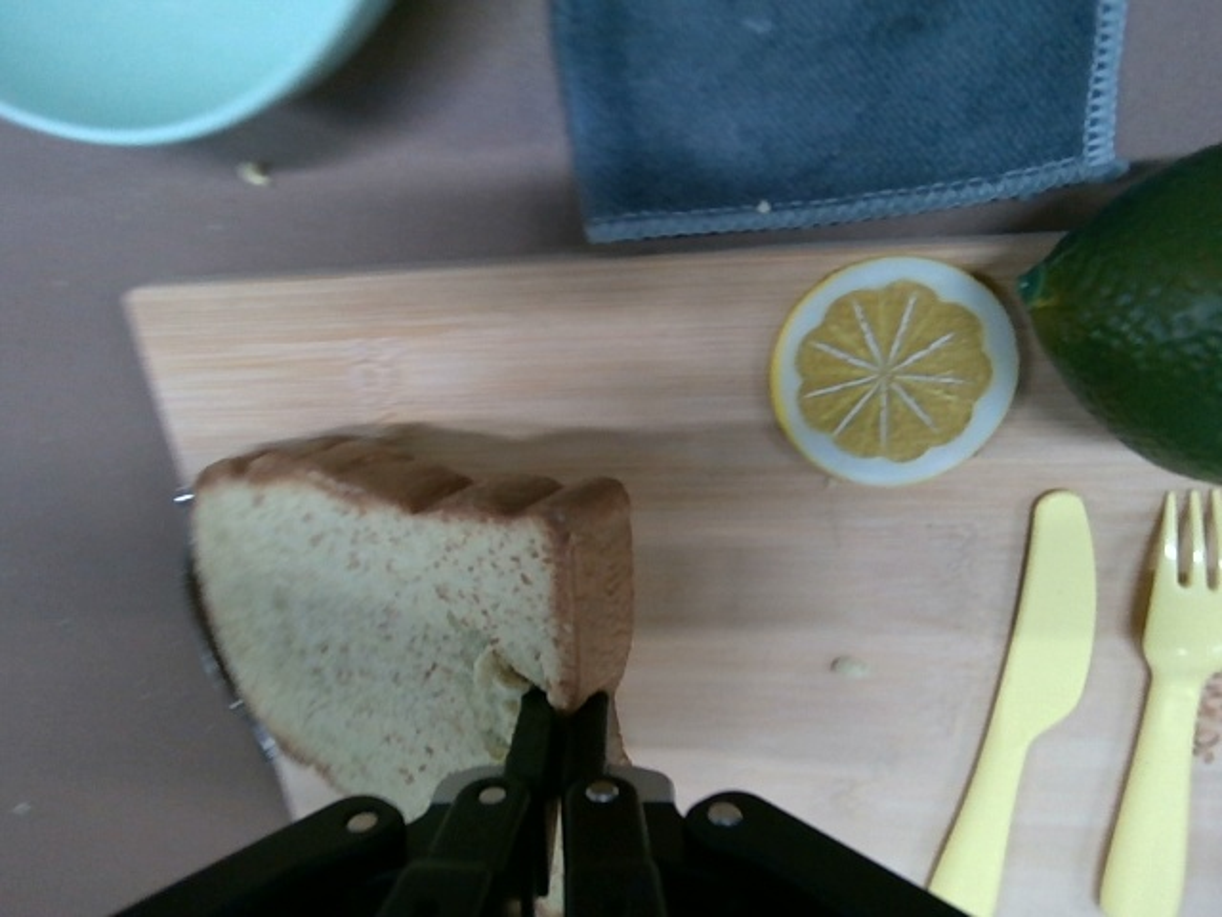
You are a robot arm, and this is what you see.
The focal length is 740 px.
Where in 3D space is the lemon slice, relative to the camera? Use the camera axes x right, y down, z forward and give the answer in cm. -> 6.9, -2.6, 17.9
